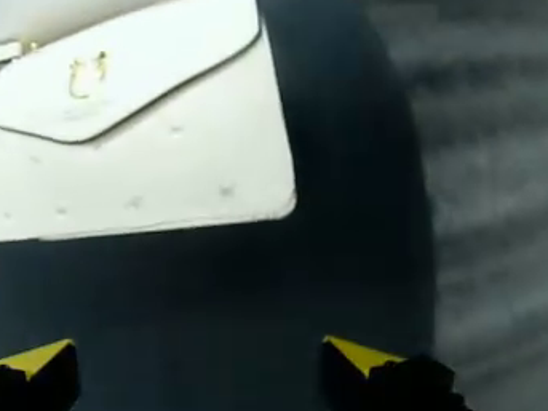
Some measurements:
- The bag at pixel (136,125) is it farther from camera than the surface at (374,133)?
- No.
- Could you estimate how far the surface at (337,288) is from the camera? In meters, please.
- About 0.204 m.
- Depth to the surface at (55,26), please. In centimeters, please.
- About 19.5 cm.
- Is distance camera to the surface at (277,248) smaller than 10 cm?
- No.
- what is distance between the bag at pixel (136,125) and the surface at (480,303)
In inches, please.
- About 9.4 in.
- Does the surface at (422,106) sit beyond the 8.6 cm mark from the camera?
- Yes.
